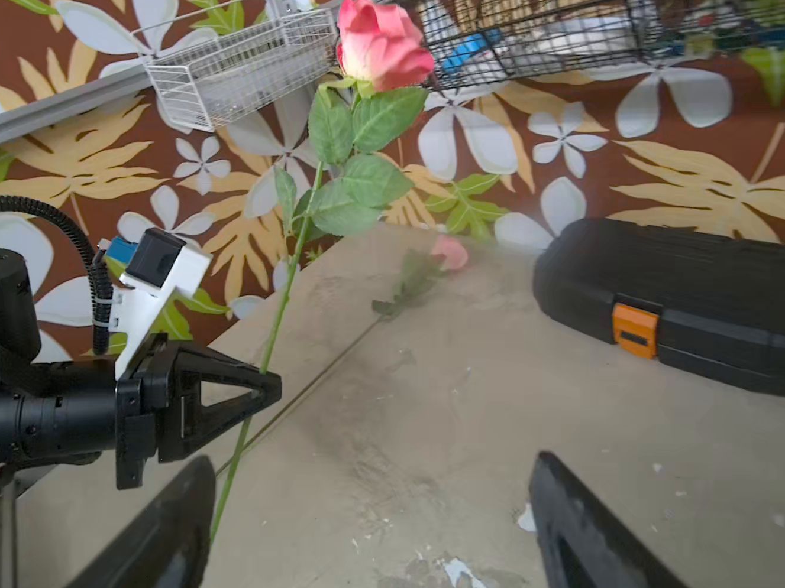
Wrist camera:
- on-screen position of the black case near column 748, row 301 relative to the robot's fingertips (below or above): above
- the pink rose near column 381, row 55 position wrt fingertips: right 5 mm, up 77 mm and forward 213 mm
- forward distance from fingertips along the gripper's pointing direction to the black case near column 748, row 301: 231 mm
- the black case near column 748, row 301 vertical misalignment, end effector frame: down 107 mm
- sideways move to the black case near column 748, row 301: right 328 mm
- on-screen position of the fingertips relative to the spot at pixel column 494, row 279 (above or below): below
